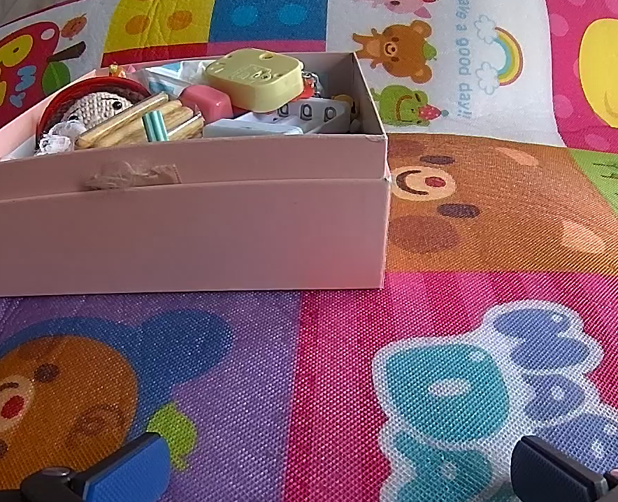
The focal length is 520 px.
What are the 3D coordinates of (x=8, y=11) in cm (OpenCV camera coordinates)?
(-72.3, -59.9, 101.2)

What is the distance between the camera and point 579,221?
278mm

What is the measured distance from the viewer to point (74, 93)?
282mm

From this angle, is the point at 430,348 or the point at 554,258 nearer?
the point at 430,348

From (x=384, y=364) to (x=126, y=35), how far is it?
397 mm

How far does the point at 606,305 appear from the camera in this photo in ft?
0.68

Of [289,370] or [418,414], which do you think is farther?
[289,370]

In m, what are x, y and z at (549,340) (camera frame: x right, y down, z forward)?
(0.096, 0.034, 0.190)

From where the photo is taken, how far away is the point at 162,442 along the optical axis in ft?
0.38

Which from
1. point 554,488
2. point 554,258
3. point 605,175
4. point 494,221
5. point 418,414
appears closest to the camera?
point 554,488

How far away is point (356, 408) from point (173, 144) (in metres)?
0.12

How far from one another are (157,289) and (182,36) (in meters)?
0.29

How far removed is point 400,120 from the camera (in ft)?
1.37

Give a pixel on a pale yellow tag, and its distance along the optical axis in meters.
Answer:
(252, 79), 0.277 meters

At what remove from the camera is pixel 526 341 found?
0.19 meters

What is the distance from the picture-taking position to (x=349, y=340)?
0.20 m

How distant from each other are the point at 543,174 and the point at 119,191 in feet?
0.91

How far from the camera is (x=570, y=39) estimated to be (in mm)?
414
